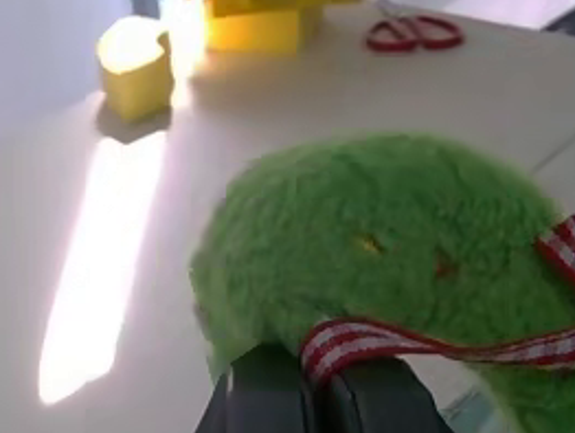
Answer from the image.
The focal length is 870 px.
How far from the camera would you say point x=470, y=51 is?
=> 33.3 in.
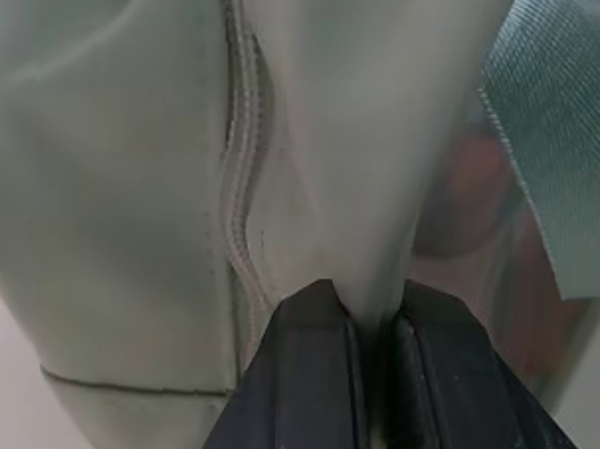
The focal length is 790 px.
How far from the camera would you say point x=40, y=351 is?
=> 5.6 in.
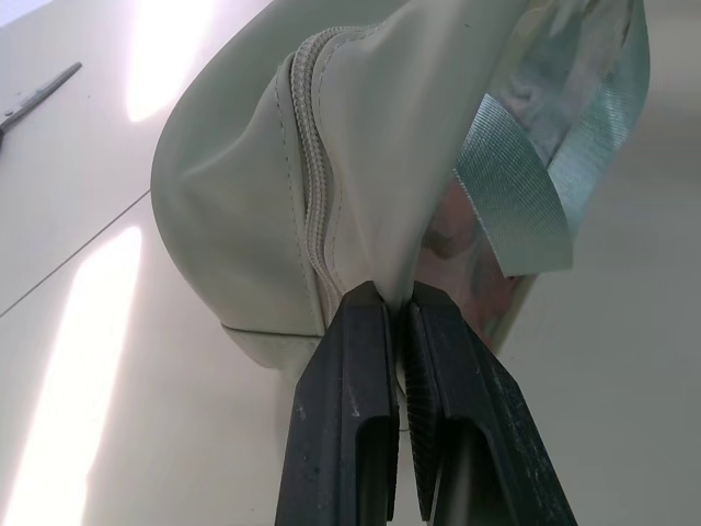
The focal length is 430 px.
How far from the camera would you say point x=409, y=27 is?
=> 3.3 in.
